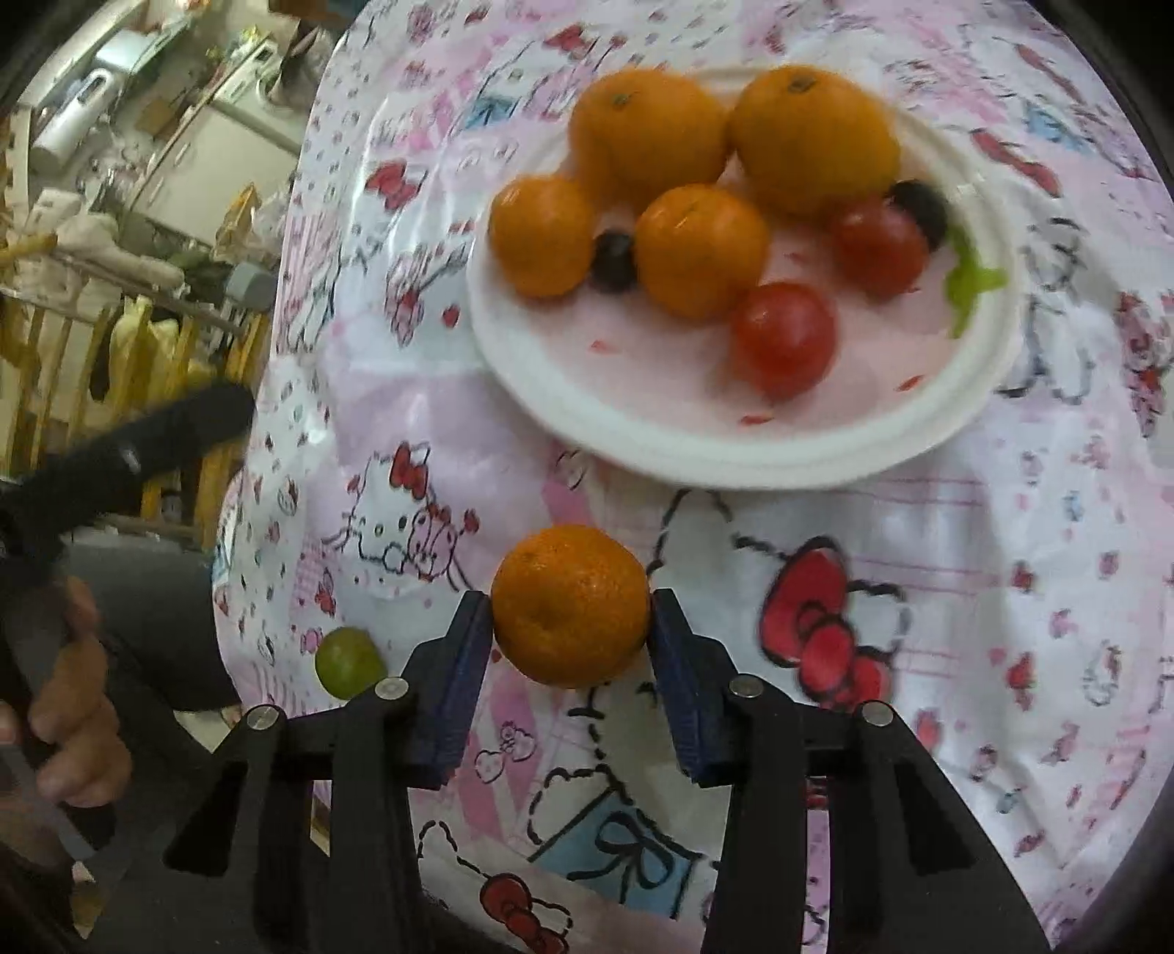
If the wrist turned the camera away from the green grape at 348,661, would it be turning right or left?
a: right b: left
a: right
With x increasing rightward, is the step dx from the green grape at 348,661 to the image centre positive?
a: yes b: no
a: yes
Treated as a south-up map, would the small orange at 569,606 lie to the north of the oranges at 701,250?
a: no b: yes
b: yes
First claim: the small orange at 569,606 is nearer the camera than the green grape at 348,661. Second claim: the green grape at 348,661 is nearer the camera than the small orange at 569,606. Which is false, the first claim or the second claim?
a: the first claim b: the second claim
b: the second claim
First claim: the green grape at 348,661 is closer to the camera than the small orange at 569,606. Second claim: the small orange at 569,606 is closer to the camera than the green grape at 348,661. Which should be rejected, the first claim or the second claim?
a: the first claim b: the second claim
a: the first claim
